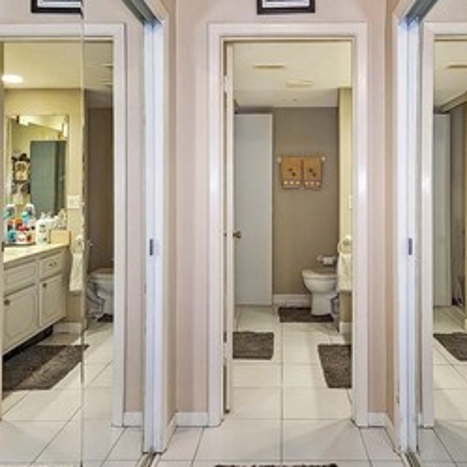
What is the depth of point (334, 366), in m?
4.055
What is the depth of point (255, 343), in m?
4.609
